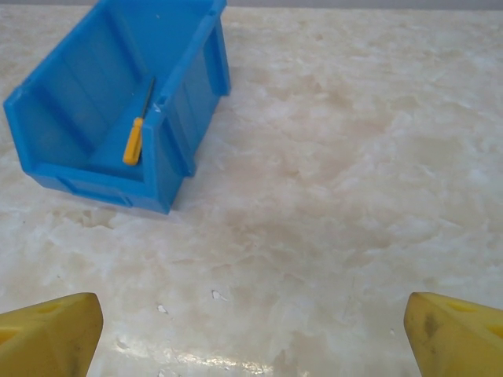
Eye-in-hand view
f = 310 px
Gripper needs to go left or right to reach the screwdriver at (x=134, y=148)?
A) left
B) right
A)
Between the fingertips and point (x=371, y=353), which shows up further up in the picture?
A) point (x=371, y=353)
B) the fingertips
B)
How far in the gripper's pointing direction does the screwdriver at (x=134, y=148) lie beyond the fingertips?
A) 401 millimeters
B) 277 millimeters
B)
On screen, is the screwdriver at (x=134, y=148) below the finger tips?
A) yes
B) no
B)
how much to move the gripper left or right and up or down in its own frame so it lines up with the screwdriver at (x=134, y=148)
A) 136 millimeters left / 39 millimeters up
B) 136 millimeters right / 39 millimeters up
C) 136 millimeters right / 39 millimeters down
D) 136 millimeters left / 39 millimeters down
D)
